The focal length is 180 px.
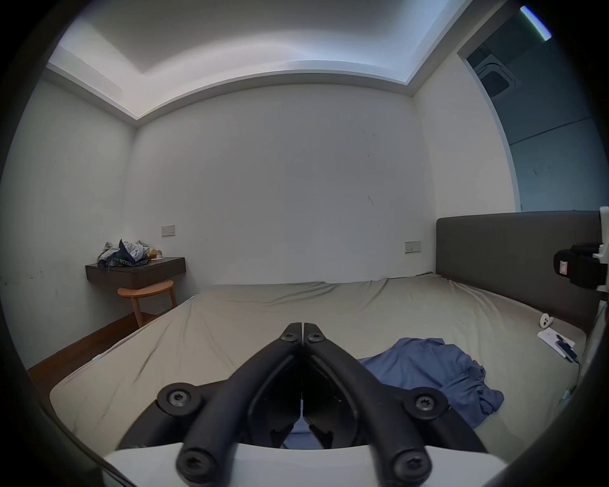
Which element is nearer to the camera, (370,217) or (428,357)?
(428,357)

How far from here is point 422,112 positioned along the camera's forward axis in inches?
48.49

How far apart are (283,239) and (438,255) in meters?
1.363

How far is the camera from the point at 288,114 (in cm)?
131.4

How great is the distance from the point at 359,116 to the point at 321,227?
1099 millimetres

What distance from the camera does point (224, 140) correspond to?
132.2cm

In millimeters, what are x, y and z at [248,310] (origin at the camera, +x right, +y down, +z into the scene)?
(-308, 363, 923)

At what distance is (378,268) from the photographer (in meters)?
1.408

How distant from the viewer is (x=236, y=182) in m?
1.350

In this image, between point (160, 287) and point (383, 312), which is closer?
point (383, 312)

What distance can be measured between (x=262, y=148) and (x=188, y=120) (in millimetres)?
942

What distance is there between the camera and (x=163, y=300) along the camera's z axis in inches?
44.09

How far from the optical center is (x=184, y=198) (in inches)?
53.22

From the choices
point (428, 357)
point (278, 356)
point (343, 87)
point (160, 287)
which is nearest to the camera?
point (278, 356)

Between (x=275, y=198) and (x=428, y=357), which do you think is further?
(x=275, y=198)

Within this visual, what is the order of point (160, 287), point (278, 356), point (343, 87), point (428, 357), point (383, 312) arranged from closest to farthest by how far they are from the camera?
1. point (278, 356)
2. point (428, 357)
3. point (383, 312)
4. point (160, 287)
5. point (343, 87)

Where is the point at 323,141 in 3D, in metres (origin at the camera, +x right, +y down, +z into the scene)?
(0.151, -0.849, 1.336)

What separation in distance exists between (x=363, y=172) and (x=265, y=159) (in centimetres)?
79.9

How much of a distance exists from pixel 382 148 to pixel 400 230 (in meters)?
0.730

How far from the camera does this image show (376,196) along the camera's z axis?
1368 mm

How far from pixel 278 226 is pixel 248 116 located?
105.8 centimetres

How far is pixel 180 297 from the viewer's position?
1.419 meters

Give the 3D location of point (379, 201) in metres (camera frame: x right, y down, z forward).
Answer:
(0.610, -0.353, 1.371)
